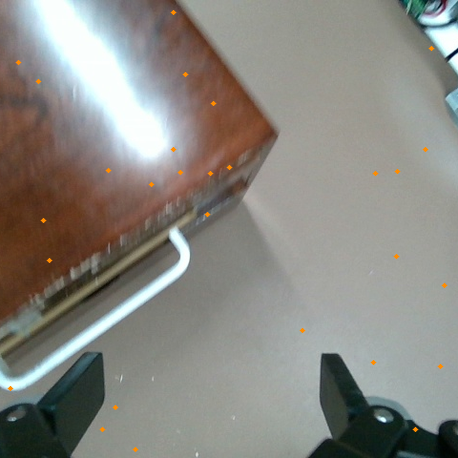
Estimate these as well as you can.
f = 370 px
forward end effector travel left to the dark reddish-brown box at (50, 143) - 3 in
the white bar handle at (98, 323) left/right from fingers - left 4 in
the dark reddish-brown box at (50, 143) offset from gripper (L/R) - left 4 in
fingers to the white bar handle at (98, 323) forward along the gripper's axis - 4 in
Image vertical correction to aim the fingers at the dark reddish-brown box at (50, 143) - up
